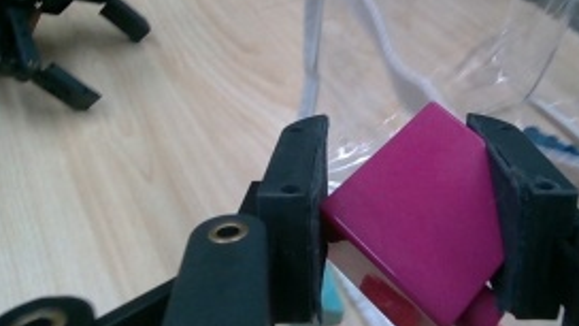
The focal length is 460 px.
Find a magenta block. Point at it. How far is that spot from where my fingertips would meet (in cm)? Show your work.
Where the fingertips would meet: at (395, 146), depth ≈ 11.2 cm
Magenta block: at (411, 209), depth ≈ 8.6 cm
Ahead = object depth − fingertip depth = 8.6 − 11.2 = -2.6 cm
Right of the fingertips ≈ 0.1 cm
Down from the fingertips ≈ 1.0 cm
Straight-line distance = √(ahead² + right² + down²) = √((-2.6)² + 0.1² + 1.0²) = 2.8 cm
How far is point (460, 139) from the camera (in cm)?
9.3
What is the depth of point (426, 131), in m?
0.09
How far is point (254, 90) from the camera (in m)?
0.39
